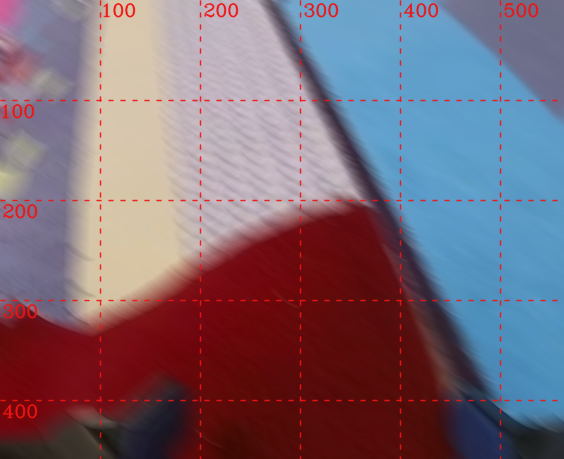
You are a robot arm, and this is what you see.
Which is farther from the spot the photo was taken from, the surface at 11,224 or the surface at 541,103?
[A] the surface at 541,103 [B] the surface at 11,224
B
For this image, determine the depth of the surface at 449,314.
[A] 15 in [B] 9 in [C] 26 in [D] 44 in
B
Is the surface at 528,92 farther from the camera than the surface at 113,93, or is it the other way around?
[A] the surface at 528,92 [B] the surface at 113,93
B
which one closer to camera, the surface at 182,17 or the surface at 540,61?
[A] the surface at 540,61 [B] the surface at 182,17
A
